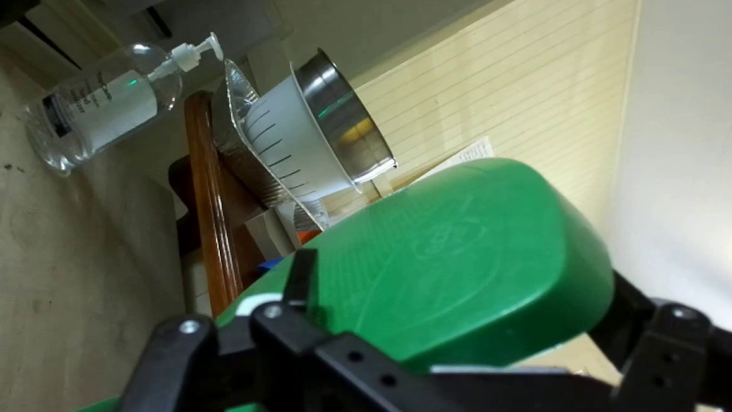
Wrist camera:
(1) What depth does the camera see the surface at <384, 186> at?
(A) 2.61 metres
(B) 1.51 metres
Solution: A
(2) What depth would a depth sensor at the camera report for the surface at <628, 175>?
(A) 1.65 metres
(B) 3.09 metres
Solution: B
(3) distance camera the surface at <638, 172>
(A) 2.93 metres
(B) 6.01 metres
Solution: A
(4) How far does the surface at <256, 266> lie from the point of view of this shot?
(A) 0.17 metres
(B) 0.63 metres
(C) 1.21 metres
(D) 0.33 metres
Solution: B
(5) Estimate depth: the surface at <193, 186>.
(A) 0.67 metres
(B) 0.33 metres
(C) 1.36 metres
Solution: A
